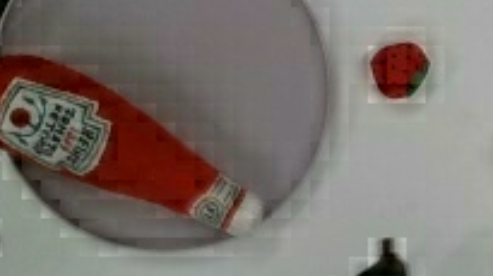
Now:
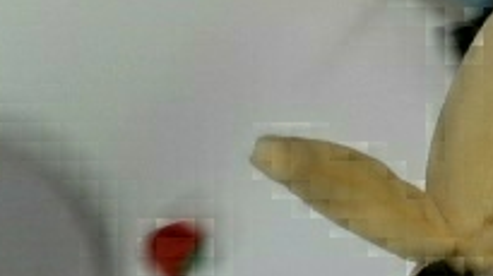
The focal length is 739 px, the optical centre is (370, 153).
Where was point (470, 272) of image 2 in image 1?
on the gripper
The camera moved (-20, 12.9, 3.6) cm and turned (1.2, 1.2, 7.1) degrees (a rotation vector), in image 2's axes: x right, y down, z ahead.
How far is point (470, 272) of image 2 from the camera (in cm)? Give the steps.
Match in image 1: it moves with the camera, so can't triangulate
Depth by eye ≈ 16.1 cm
